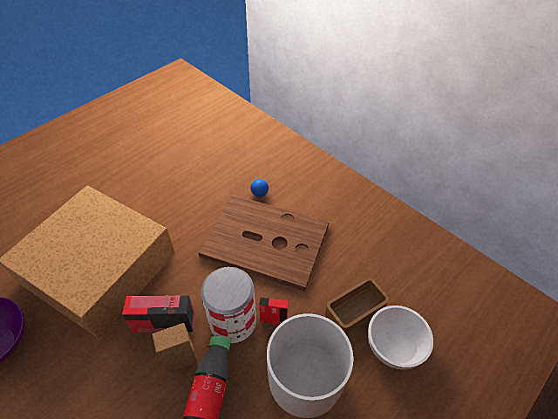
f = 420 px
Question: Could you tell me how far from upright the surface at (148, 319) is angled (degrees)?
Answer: 0

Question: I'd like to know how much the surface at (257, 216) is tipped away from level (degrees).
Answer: 0

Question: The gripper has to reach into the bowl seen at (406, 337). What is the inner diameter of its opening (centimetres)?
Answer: 8.7

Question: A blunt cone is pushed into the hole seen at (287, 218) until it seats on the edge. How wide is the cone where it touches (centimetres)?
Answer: 2.5

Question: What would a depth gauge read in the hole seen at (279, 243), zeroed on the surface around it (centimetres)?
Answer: 1.0

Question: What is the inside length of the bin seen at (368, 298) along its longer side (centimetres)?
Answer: 8.4

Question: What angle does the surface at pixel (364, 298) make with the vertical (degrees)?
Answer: 90

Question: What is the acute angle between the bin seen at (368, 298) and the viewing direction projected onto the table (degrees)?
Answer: 57

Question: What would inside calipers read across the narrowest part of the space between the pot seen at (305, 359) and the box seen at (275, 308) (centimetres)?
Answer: 2.9

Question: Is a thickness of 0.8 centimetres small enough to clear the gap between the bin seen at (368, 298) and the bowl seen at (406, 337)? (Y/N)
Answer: N

